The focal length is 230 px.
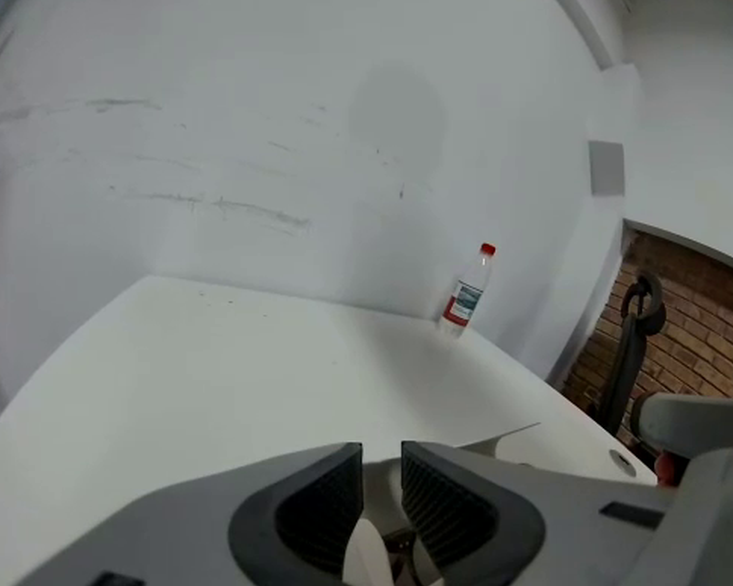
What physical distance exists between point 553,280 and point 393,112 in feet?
2.859

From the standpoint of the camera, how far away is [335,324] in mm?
389

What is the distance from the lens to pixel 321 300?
476 millimetres

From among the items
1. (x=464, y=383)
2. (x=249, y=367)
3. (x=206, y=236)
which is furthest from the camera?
(x=206, y=236)

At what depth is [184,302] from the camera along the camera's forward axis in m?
0.294

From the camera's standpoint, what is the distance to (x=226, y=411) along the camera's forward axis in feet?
0.538

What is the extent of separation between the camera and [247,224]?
1.249ft

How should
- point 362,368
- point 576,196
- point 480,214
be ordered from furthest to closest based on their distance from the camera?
1. point 576,196
2. point 480,214
3. point 362,368

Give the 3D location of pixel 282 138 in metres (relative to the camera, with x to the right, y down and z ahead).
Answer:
(-0.145, -0.269, 0.354)

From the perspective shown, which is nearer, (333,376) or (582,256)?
(333,376)

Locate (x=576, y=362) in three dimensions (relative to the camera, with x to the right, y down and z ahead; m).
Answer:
(0.992, 0.301, 0.801)

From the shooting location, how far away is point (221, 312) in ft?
1.005

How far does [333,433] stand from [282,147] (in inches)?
17.12

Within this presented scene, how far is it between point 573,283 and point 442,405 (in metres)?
0.921

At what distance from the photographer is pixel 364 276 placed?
493 millimetres

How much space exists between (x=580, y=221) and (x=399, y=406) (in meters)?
1.104

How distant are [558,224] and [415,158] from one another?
0.650 metres

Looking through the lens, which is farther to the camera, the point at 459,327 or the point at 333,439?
the point at 459,327

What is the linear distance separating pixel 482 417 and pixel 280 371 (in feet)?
0.866

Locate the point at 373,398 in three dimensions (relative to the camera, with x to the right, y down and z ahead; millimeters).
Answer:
(7, 120, 240)

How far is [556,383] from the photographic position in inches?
32.45

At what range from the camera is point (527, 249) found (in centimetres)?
66.1

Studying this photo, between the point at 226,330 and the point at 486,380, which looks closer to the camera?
the point at 226,330
